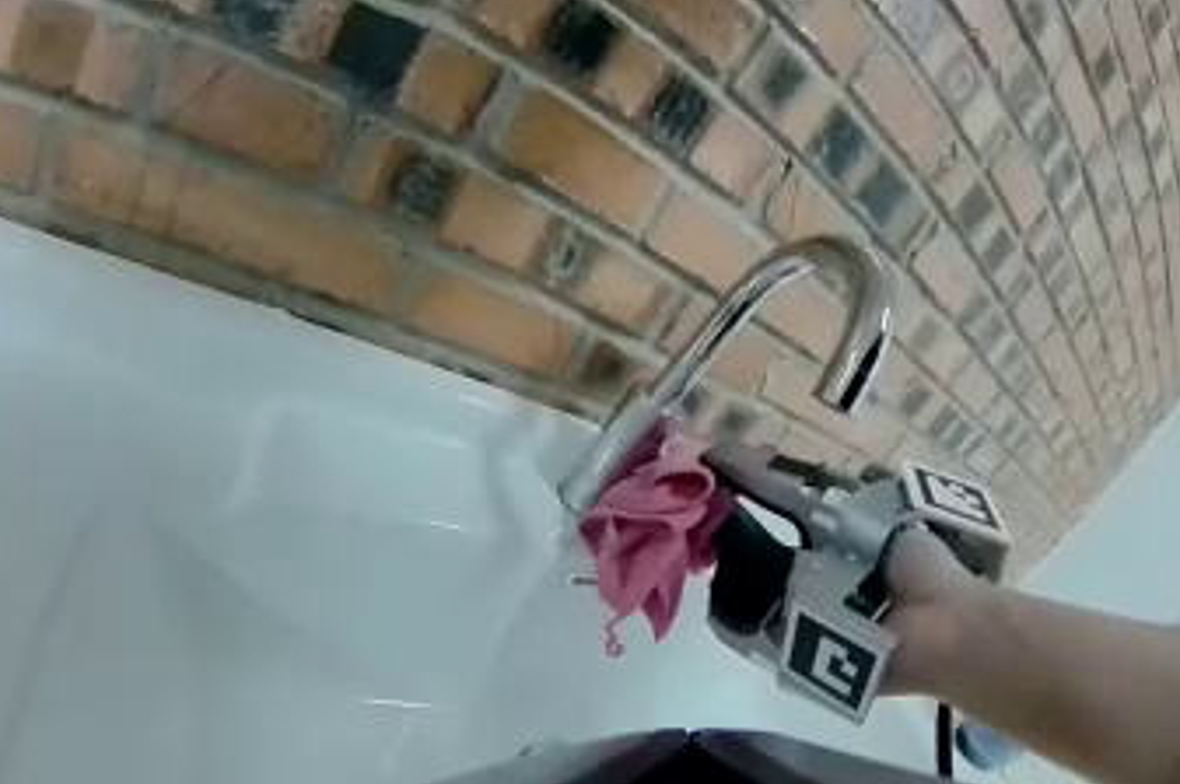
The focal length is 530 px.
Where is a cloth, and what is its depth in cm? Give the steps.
Pixel: (649, 533)
Edge pixels: (593, 507), (693, 573)
Span in pixels = √((693 - 593)² + (573 - 507)²) = 120 px
Actual span ≈ 7.8 cm
Depth = focal length · actual span / span in pixels = 530 · 7.8 / 120 = 34.5 cm
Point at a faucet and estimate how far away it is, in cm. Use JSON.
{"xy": [852, 264], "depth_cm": 24.9}
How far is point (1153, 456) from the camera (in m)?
1.064
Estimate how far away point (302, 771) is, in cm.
25.0
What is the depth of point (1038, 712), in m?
0.187
